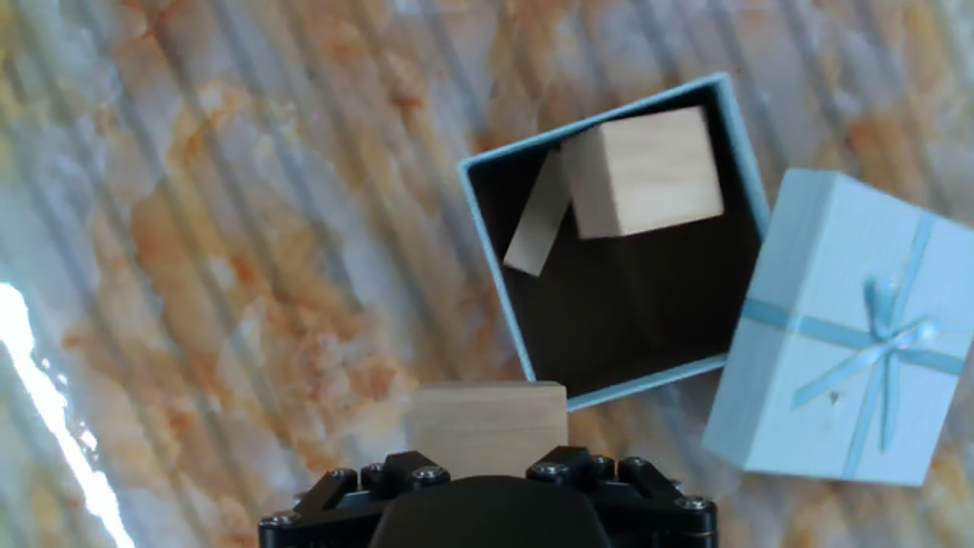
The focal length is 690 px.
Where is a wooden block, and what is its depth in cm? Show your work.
Pixel: (636, 165)
Edges: (569, 189), (712, 158)
Apparent span = sqrt((712 - 569)^2 + (189 - 158)^2) = 146 px
Real span ≈ 8.0 cm
Depth = focal length * real span / apparent span = 690 * 8.0 / 146 = 37.8 cm
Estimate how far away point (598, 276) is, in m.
0.43
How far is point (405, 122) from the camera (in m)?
0.43
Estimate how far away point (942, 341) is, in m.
0.38
